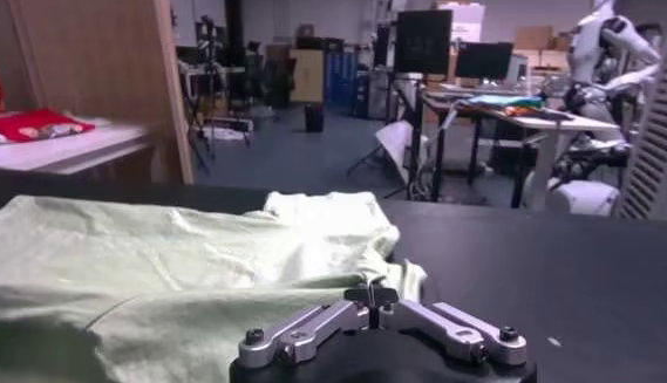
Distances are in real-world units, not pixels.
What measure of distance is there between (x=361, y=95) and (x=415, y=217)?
6323 mm

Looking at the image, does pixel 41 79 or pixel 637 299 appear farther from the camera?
pixel 41 79

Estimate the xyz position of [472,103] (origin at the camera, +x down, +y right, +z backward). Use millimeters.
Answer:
(-425, 678, -1850)

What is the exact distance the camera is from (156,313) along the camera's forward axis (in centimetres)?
29.0

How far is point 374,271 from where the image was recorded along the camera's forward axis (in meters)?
0.37

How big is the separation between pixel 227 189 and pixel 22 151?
0.55 metres

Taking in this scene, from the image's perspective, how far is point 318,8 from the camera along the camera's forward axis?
729.4 cm

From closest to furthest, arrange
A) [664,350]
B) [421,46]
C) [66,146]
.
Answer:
[664,350], [66,146], [421,46]

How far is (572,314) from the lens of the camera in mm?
338

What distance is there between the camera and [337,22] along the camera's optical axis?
732.4 centimetres

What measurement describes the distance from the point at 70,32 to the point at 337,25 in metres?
6.56

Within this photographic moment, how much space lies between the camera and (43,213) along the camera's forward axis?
0.51 m

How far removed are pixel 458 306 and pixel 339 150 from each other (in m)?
4.01

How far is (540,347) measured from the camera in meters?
0.30

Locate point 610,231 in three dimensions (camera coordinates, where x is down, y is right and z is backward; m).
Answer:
(0.054, 0.379, -0.507)

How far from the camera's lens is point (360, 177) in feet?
11.12

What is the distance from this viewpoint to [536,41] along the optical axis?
5905mm

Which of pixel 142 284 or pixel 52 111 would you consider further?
pixel 52 111

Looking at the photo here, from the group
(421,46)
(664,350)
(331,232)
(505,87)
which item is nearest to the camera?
(664,350)

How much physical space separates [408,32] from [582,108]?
1114 mm

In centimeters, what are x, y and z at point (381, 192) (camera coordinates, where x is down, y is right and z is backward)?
(1.1, 38.1, -302.4)

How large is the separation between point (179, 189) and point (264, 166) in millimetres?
3078

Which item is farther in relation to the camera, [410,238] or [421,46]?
[421,46]
